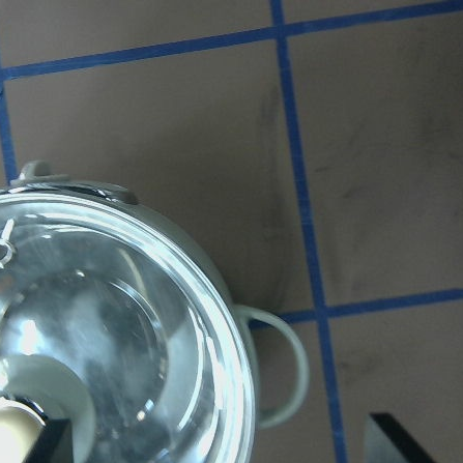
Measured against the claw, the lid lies left.
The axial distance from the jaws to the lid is 17.5 cm.
